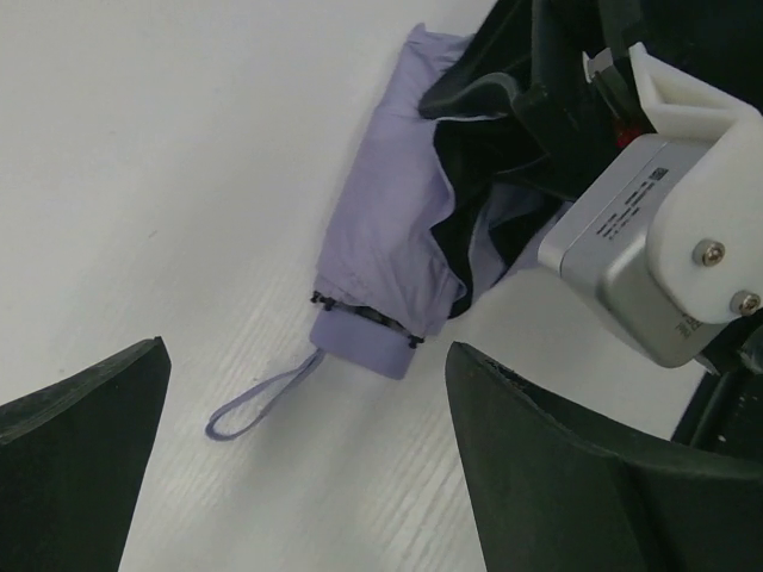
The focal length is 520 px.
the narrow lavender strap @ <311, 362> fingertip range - 13.5 cm
